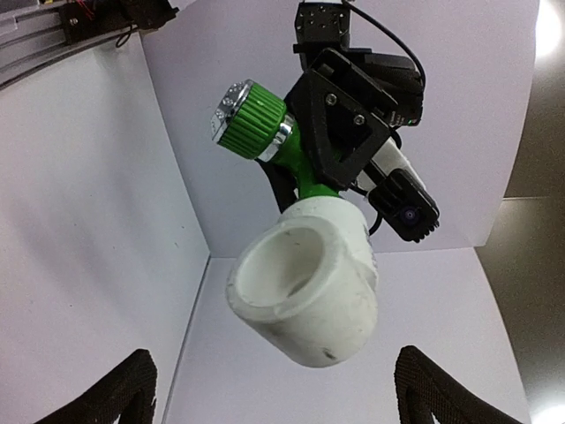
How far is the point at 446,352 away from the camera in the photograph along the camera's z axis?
2.196 feet

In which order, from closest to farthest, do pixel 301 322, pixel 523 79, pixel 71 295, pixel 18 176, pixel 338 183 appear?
pixel 301 322
pixel 338 183
pixel 18 176
pixel 71 295
pixel 523 79

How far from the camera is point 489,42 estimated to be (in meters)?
0.507

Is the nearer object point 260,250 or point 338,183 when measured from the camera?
point 260,250

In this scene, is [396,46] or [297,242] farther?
[396,46]

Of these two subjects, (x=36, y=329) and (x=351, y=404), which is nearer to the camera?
(x=36, y=329)

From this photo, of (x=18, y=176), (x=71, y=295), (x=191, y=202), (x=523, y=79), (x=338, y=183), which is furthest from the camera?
(x=191, y=202)

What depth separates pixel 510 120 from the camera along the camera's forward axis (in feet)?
2.017

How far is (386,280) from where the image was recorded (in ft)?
2.934

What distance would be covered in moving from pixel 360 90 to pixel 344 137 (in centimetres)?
3.7

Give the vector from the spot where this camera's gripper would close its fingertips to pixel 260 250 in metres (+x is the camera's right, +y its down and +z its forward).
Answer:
(-0.007, -0.039, 0.003)

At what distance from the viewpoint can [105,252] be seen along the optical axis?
480 mm

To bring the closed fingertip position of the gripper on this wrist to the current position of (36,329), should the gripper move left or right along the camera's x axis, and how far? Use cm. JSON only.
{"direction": "left", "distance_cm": 32.7}

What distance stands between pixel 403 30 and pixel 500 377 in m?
0.881

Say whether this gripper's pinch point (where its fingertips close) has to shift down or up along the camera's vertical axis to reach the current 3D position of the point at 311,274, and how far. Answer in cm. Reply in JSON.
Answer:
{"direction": "up", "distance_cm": 3.3}

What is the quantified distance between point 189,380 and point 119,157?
579 mm

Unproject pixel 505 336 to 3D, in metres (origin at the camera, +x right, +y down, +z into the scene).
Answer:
(0.658, 0.354, 0.652)

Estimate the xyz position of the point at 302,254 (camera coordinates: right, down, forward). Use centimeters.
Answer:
(0.8, 1.3, 9.4)

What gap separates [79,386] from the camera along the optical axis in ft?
1.177

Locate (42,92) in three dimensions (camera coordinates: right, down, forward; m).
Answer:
(-0.338, -0.174, 0.328)

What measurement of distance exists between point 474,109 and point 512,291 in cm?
61.9

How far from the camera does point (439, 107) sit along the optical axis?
2.075 ft

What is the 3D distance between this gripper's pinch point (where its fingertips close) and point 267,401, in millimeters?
687

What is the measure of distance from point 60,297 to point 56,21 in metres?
0.421

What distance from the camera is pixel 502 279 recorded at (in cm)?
82.0

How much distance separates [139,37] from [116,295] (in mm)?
559

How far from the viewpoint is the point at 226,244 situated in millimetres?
988
